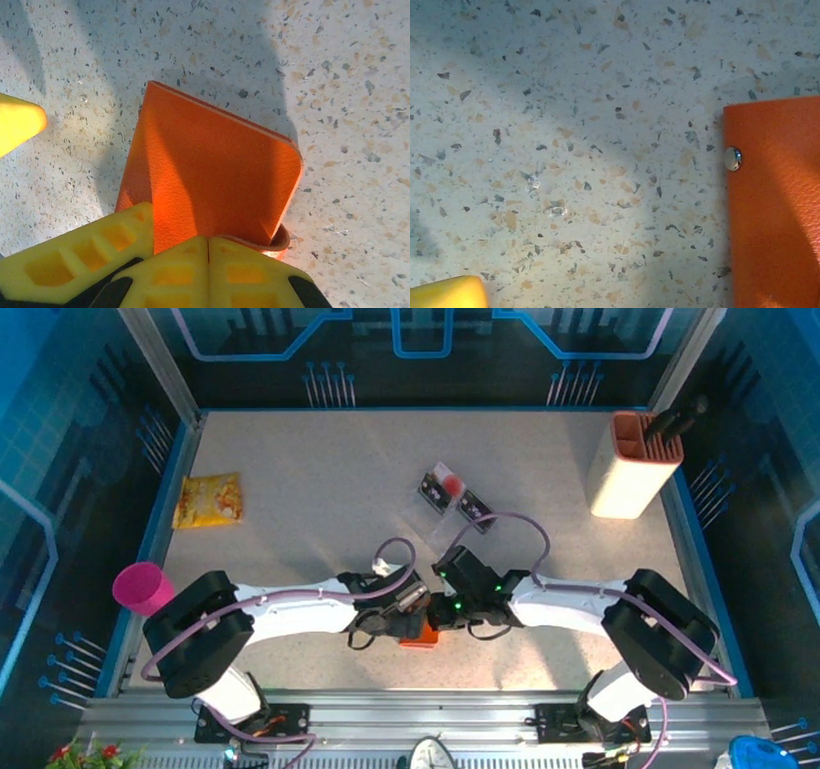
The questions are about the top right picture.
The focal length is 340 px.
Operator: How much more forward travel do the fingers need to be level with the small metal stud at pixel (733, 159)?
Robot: 14 millimetres.
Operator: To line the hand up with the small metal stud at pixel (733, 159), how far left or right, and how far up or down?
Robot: 21 millimetres right and 36 millimetres up.
